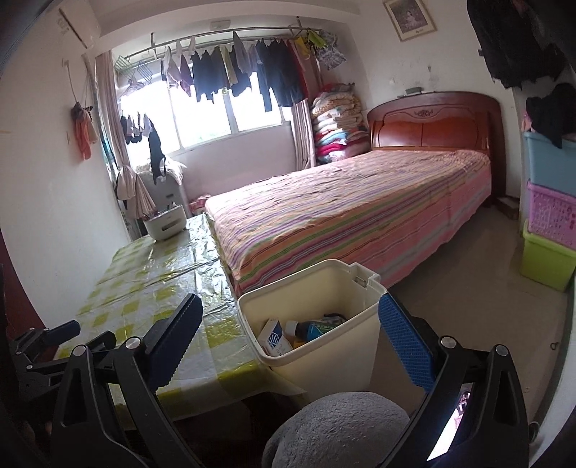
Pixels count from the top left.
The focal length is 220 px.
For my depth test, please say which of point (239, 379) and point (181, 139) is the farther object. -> point (181, 139)
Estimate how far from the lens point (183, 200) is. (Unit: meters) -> 2.21
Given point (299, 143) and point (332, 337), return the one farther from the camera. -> point (299, 143)
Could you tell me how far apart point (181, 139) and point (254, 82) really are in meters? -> 1.22
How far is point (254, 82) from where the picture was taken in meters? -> 2.43
